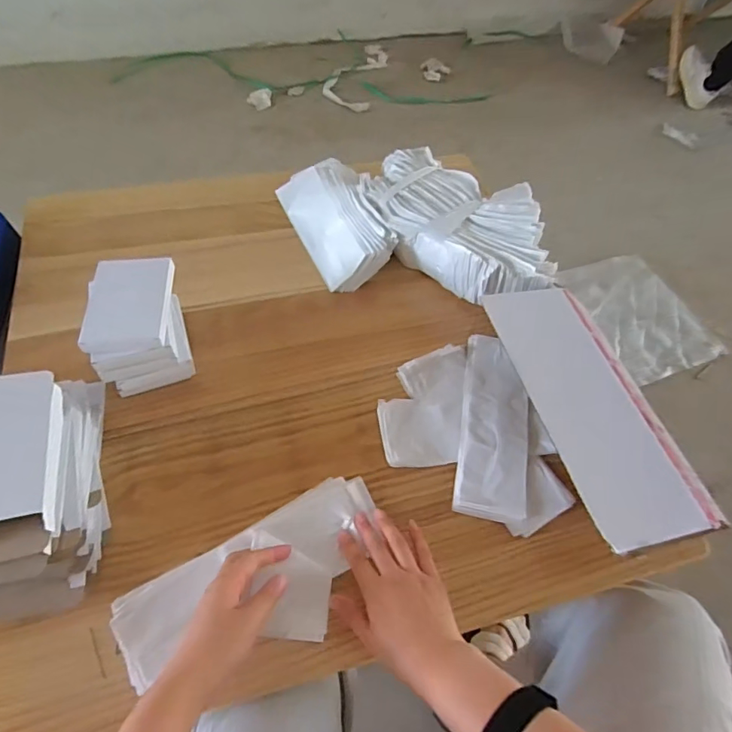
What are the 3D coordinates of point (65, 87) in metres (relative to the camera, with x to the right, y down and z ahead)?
(-1.234, -1.142, 2.037)

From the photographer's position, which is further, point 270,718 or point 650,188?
point 650,188

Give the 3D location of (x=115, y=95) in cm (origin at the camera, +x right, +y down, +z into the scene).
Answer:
(-108.4, -117.2, 214.8)

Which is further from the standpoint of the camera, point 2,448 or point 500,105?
point 500,105

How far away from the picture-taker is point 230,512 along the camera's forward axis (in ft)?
1.869

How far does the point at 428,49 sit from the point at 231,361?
2.079m

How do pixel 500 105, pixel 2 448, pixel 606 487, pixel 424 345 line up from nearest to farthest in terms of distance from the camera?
pixel 2 448, pixel 606 487, pixel 424 345, pixel 500 105

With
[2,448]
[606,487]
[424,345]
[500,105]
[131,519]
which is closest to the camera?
[2,448]

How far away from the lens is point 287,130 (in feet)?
6.405

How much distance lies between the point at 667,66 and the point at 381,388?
2.460 m

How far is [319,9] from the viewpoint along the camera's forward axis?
2.193 meters

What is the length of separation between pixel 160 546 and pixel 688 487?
1.876 feet

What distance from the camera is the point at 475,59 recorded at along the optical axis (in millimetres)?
2119

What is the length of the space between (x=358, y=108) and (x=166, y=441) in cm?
172.0

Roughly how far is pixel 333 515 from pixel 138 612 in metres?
0.213

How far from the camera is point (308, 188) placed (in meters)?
0.824

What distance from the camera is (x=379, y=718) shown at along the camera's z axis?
0.865m

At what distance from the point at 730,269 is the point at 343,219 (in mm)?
1812

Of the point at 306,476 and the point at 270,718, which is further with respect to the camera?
the point at 306,476

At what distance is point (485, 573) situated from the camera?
0.546 metres

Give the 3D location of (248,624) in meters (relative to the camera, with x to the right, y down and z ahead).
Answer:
(-0.100, 0.221, 0.424)

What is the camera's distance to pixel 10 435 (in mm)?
457

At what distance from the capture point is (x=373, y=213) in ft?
2.460
